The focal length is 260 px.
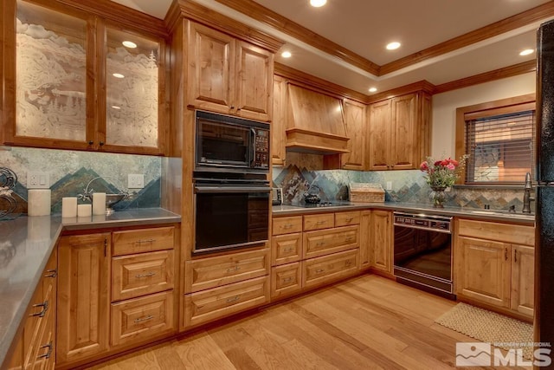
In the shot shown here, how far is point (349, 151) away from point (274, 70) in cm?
144

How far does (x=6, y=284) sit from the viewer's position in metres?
0.73

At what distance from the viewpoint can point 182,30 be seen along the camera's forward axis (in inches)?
79.3

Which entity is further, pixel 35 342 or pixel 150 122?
pixel 150 122

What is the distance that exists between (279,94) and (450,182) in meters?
2.30

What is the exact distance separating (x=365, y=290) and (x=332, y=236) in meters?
0.71

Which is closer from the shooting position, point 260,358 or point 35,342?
point 35,342

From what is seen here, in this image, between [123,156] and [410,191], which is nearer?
[123,156]

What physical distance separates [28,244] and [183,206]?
0.95m

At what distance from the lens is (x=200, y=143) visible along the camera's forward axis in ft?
6.72

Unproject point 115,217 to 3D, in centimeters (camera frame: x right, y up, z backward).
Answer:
(-118, -23, -193)

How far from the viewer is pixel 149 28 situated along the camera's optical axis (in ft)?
7.29

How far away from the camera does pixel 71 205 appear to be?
1877 millimetres

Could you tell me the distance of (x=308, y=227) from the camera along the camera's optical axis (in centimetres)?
282

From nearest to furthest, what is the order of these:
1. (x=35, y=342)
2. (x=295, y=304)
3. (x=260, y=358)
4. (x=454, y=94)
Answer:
(x=35, y=342)
(x=260, y=358)
(x=295, y=304)
(x=454, y=94)

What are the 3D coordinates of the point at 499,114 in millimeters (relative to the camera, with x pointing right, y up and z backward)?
(2592, 818, -3082)

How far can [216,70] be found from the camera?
2.15m

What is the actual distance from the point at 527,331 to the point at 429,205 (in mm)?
1580

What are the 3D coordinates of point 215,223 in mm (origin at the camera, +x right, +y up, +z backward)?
(-493, -308, -2135)

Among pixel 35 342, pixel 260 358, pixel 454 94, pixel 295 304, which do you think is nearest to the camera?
pixel 35 342

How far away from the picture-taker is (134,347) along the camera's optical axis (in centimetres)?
190

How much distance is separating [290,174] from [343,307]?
5.54 feet

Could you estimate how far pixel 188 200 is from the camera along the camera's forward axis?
2021 mm
